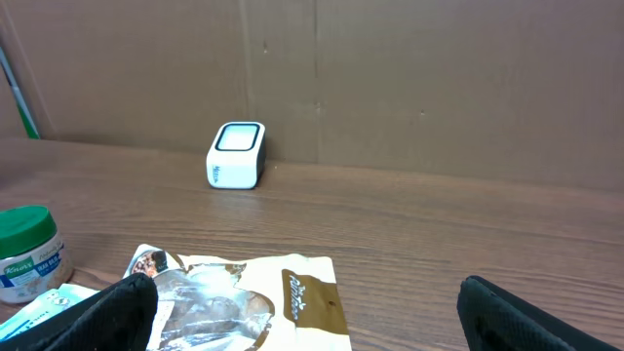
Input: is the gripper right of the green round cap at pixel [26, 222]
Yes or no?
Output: Yes.
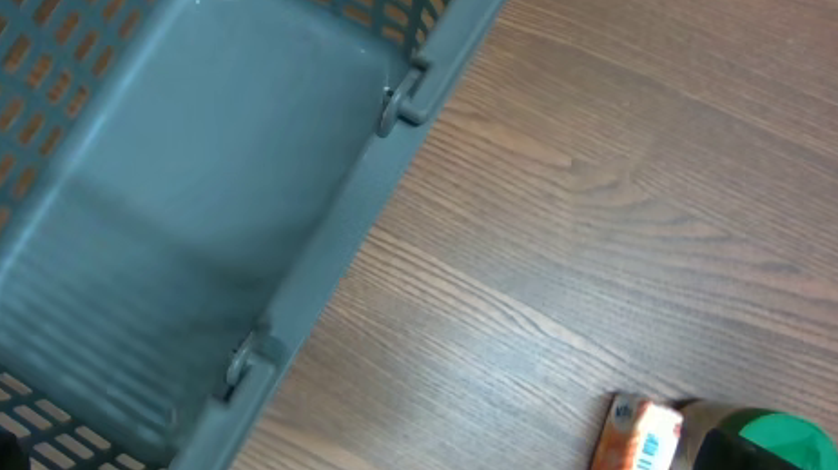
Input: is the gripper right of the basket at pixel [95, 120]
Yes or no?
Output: Yes.
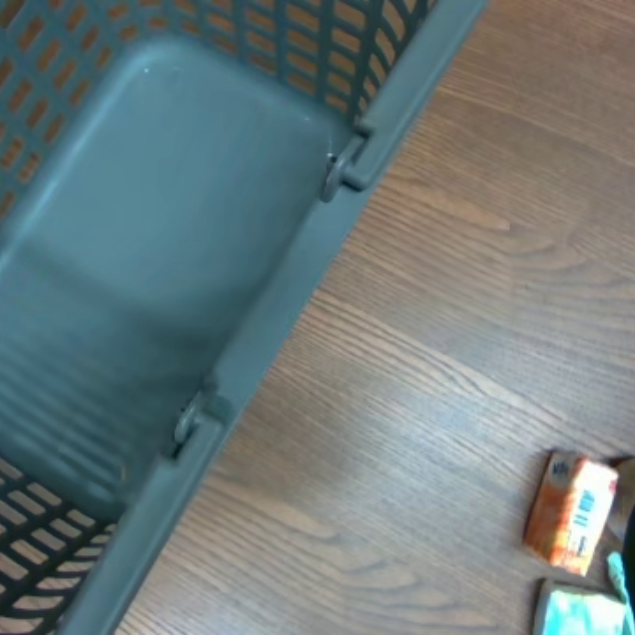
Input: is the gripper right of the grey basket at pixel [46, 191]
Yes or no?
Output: Yes.
